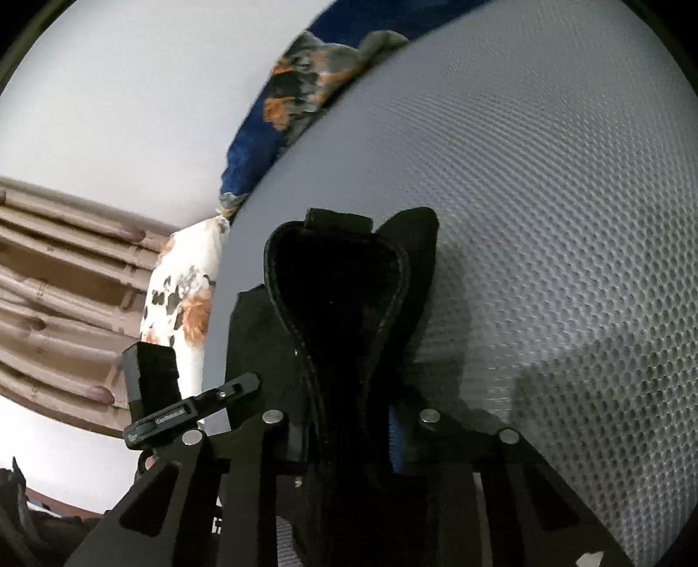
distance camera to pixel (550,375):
8.7 centimeters
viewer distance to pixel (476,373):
11.7 centimeters
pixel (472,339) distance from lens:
12.4 centimeters
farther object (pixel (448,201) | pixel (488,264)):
Pixel (448,201)
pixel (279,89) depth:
35.2 centimeters
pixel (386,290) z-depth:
11.6 centimeters
